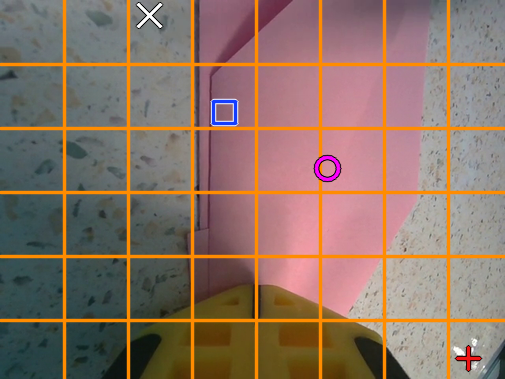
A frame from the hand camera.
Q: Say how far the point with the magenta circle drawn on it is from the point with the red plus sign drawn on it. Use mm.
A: About 220 millimeters apart.
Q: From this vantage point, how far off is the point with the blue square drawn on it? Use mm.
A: Maybe 78 millimeters.
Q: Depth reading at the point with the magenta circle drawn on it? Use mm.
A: The point with the magenta circle drawn on it sits about 105 millimeters away.
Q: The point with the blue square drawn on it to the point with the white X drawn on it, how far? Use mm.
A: Roughly 27 millimeters.
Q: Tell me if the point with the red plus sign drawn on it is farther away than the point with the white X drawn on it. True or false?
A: true
